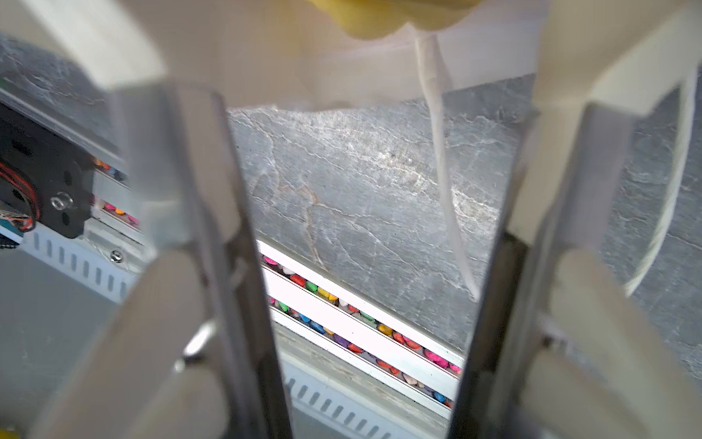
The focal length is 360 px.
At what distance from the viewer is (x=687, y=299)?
0.619 feet

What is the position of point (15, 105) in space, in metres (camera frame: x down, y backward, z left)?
(-0.071, -0.251, 0.221)

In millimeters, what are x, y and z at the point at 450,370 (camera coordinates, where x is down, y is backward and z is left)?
(101, -266, -73)

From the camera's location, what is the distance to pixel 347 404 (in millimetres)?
303

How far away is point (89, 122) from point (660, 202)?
0.336 m

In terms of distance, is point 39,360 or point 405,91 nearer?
point 405,91

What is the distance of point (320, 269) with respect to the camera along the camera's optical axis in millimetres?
252

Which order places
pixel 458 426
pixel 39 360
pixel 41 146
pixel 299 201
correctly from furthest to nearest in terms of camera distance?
pixel 39 360, pixel 41 146, pixel 299 201, pixel 458 426

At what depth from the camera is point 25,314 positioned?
36.2 centimetres

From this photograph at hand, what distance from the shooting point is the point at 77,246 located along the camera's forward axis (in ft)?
0.982

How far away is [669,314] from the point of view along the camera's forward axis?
0.195m

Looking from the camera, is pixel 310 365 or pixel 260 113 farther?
pixel 310 365

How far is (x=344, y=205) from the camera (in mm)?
219

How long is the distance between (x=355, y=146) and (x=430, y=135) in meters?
0.041

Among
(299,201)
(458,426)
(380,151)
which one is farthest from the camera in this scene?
(299,201)

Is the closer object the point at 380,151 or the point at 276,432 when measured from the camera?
the point at 276,432

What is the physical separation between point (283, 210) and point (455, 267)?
0.111m

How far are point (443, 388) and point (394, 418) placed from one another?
5.0 cm

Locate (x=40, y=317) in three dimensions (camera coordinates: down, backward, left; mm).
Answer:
(82, -357, 284)

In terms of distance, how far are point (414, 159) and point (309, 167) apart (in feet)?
0.201

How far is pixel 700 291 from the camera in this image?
0.185 meters

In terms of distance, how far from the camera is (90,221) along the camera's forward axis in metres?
0.284

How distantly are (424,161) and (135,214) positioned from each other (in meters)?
0.210
